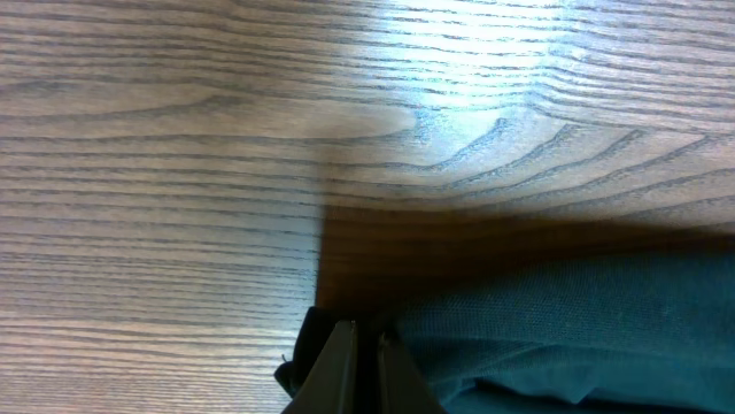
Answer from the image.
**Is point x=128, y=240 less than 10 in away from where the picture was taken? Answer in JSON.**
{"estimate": true}

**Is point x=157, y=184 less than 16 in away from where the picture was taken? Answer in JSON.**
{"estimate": true}

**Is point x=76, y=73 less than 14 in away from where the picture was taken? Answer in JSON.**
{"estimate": true}

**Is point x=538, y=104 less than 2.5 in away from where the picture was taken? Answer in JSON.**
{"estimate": false}

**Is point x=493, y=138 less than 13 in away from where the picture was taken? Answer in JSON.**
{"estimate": true}

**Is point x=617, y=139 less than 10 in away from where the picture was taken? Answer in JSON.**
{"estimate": true}

